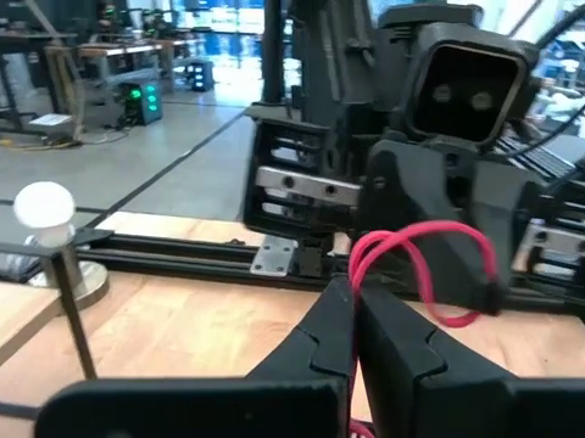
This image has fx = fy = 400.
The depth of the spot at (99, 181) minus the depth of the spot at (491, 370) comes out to 2.99 meters.
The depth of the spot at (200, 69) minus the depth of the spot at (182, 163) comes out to 1.86 meters.
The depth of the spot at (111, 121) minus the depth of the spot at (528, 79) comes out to 4.05 meters.
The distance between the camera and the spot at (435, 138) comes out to 0.20 meters.
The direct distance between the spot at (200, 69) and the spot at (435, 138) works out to 5.59 meters.
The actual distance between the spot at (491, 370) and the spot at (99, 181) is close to 3.36 meters.
